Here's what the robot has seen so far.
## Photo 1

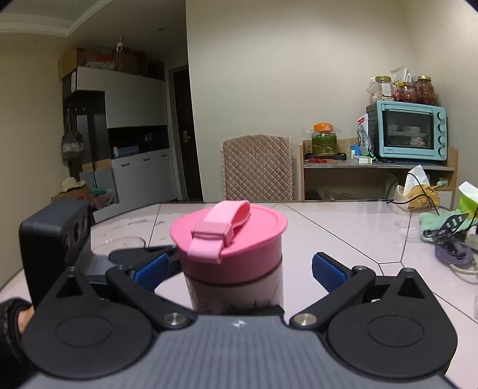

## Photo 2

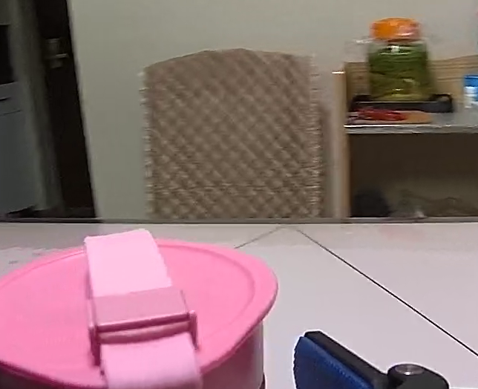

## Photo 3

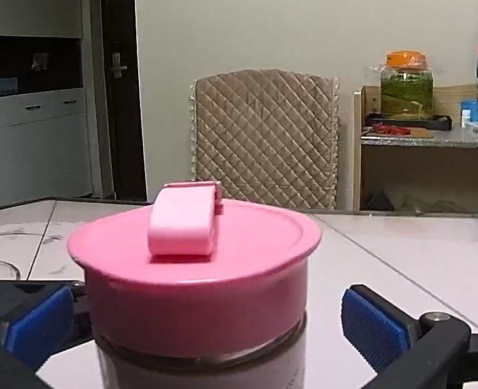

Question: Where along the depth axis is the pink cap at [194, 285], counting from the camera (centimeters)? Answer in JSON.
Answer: {"result_cm": 13.1}

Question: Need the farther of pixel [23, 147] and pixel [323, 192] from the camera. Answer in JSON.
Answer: {"result": "pixel [23, 147]"}

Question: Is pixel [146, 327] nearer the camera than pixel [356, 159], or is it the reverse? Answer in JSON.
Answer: {"result": "pixel [146, 327]"}

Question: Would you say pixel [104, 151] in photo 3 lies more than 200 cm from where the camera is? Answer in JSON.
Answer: {"result": true}

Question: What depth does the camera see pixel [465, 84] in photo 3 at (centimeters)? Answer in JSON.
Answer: {"result_cm": 120.7}

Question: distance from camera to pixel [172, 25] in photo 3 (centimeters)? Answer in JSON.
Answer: {"result_cm": 145.9}

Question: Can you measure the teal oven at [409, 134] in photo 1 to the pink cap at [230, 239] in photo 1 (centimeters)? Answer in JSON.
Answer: {"result_cm": 121.8}

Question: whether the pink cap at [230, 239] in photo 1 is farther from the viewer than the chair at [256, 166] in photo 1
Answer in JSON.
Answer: {"result": false}

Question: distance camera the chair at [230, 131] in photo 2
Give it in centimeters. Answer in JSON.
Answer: {"result_cm": 128.3}

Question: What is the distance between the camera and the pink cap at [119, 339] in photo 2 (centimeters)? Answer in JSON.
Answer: {"result_cm": 11.1}

